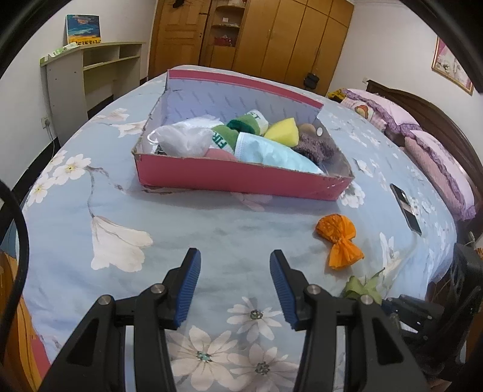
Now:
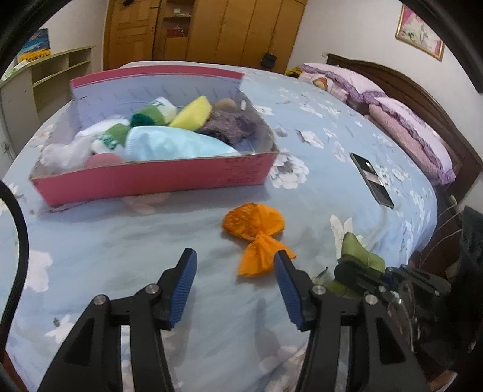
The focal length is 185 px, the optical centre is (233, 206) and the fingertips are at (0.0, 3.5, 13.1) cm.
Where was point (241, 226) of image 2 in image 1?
[331, 230]
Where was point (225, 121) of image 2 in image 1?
[312, 145]
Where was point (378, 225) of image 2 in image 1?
[410, 246]
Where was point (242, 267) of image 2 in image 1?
[331, 260]
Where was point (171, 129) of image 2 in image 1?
[274, 142]
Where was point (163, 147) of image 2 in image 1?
[272, 156]
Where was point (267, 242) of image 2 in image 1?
[349, 244]
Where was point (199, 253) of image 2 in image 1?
[300, 248]
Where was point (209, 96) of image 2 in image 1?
[294, 118]
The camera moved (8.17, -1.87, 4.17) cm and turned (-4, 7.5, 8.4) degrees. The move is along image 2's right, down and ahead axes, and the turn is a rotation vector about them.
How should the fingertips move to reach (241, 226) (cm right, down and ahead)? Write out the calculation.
Match in image 1: (331, 230)
Lens distortion: too large to triangulate
Depth ≈ 16.4 cm
Right of the camera = (x - centre x) · depth / focal length = (241 - 233) · 16.4 / 185 = 0.7 cm
Down from the camera = (y - centre y) · depth / focal length = (226 - 206) · 16.4 / 185 = 1.8 cm
Offset = (right, down, depth) - fingertips = (0.7, 1.8, 16.4) - (0.0, 3.5, 13.1) = (0.7, -1.7, 3.3) cm
Between the fingers? no
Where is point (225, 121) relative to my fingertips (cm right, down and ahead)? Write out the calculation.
Match in image 1: (312, 145)
Lens distortion: too large to triangulate
Depth ≈ 21.7 cm
Right of the camera ≈ -1.1 cm
Down from the camera ≈ -10.7 cm
Offset = (right, down, depth) - fingertips = (-1.1, -10.7, 21.7) - (0.0, 3.5, 13.1) = (-1.1, -14.2, 8.6) cm
Between the fingers? no
